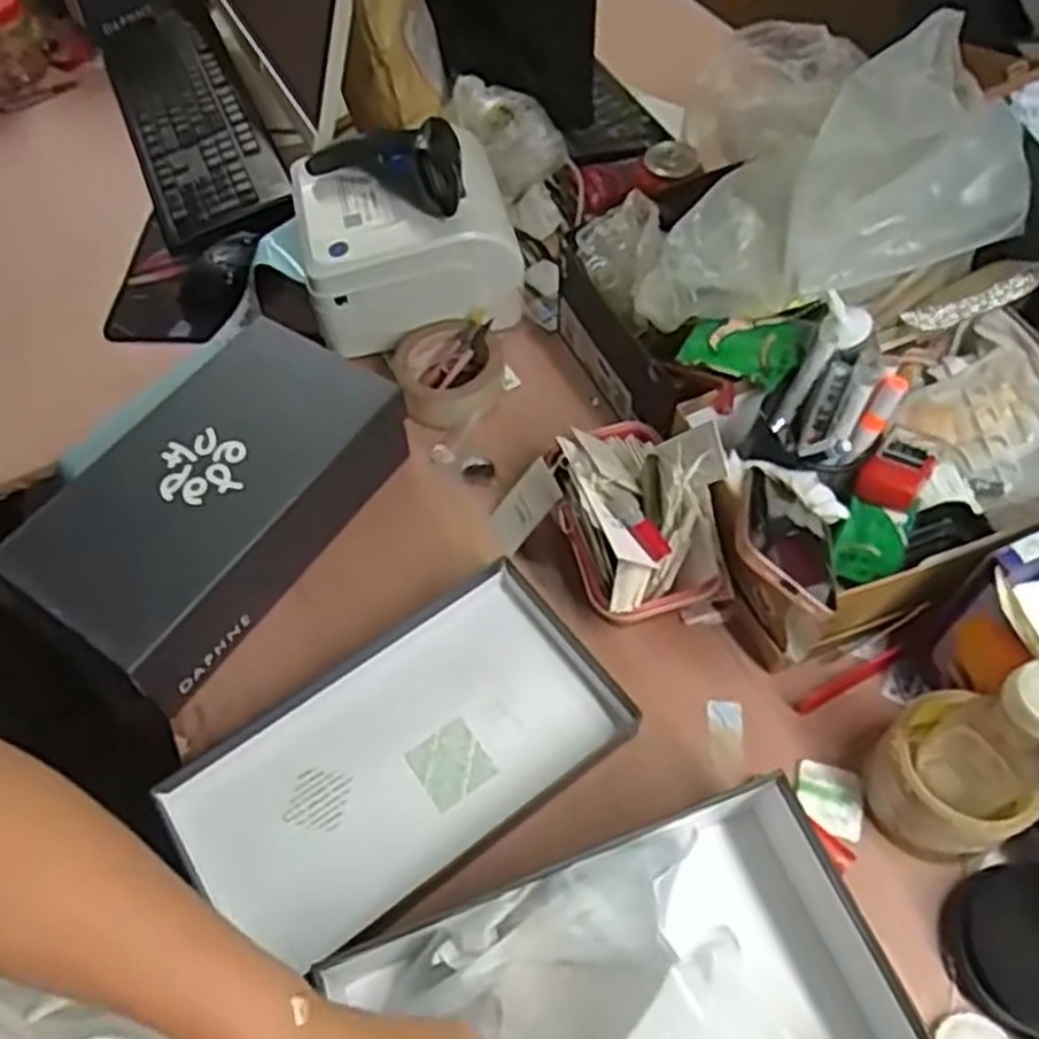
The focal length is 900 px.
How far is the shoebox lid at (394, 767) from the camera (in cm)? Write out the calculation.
Opposite edges: (209, 897), (578, 641)
Real span ≈ 32.0 cm
Span in pixels = √((578 - 209)² + (897 - 641)²) = 449 px
Distance = focal length × real span / span in pixels = 900 × 32.0 / 449 = 64.1 cm
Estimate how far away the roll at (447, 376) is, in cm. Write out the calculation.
Opposite edges: (391, 370), (505, 370)
Real span ≈ 10.5 cm
Span in pixels = 505 - 391 = 114 px
Distance = focal length × real span / span in pixels = 900 × 10.5 / 114 = 82.9 cm
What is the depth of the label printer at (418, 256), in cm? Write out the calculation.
Opposite edges: (304, 270), (512, 225)
Real span ≈ 20.3 cm
Span in pixels = √((512 - 304)² + (270 - 225)²) = 213 px
Distance = focal length × real span / span in pixels = 900 × 20.3 / 213 = 85.8 cm
